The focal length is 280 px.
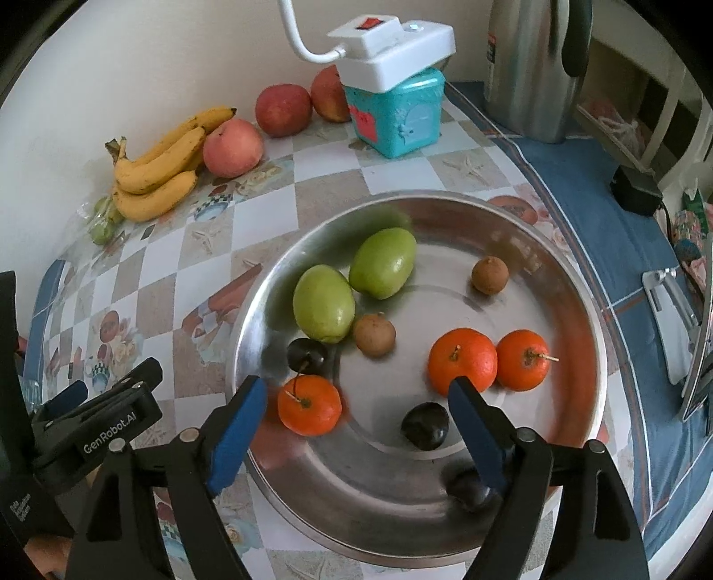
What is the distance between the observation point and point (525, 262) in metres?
0.16

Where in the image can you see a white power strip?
(392,45)

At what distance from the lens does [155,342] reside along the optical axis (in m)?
0.21

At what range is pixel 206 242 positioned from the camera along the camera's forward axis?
9.31 inches

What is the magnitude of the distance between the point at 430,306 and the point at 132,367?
282 mm

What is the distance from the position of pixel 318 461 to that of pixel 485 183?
0.26 meters

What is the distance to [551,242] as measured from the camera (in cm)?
14.5

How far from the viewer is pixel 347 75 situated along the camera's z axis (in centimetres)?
15.8

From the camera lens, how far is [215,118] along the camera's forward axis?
0.25 metres

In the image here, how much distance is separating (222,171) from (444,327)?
274 millimetres

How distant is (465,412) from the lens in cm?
8.8

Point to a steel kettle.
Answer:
(530, 67)

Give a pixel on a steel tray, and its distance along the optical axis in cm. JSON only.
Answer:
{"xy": [575, 285], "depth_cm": 13.3}

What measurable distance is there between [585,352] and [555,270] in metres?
0.06

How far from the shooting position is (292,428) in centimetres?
14.2

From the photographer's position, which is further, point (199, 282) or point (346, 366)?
point (199, 282)

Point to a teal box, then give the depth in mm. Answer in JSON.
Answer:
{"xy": [396, 118], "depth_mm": 194}

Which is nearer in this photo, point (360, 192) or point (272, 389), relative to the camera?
point (272, 389)

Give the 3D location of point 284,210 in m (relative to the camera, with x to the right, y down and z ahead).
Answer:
(-0.064, -0.088, 0.232)

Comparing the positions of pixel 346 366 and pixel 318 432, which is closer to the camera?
pixel 318 432

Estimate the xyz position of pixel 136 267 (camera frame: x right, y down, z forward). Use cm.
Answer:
(-26.2, -4.7, 24.9)
